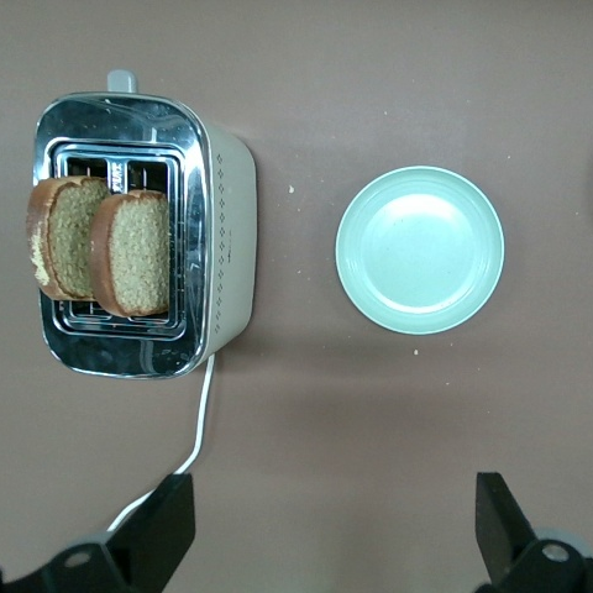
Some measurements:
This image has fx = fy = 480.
the toaster at (131,138) vs the round mint-green plate at (419,240) nearer: the toaster
the slice at (129,266) span: 9.9 cm
width across the round mint-green plate at (419,240): 19.8 cm
